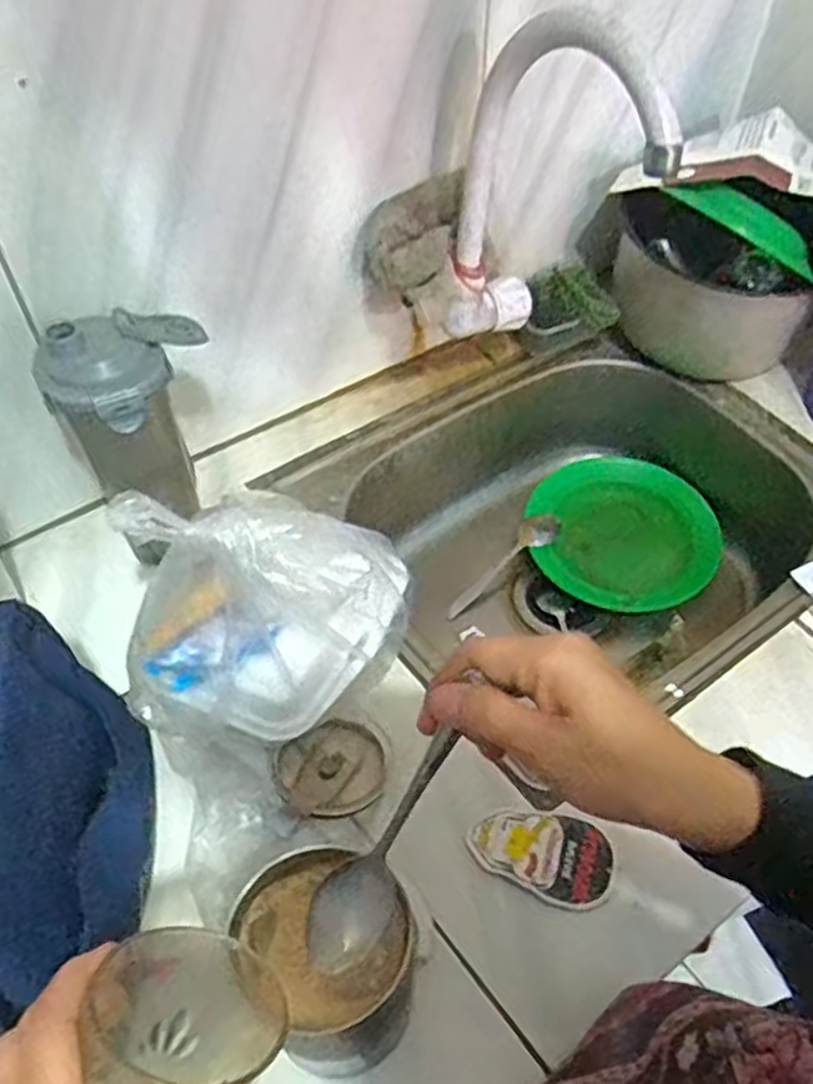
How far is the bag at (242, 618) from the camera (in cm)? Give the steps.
Endpoints: (135, 618), (404, 618)
Real size ≈ 18.4 cm
Size in the image = 404 − 135 = 269 px
Focal length ≈ 810 px
Depth = focal length × real size / size in the image = 810 × 18.4 / 269 = 55.4 cm
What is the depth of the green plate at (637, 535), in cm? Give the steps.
Endpoints: (531, 550), (724, 550)
Real size ≈ 21.5 cm
Size in the image = 724 − 531 = 193 px
Depth = focal length × real size / size in the image = 810 × 21.5 / 193 = 90.2 cm
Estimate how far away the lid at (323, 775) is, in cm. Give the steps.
Endpoints: (272, 768), (387, 768)
Real size ≈ 8.1 cm
Size in the image = 387 − 272 = 115 px
Depth = focal length × real size / size in the image = 810 × 8.1 / 115 = 57.1 cm
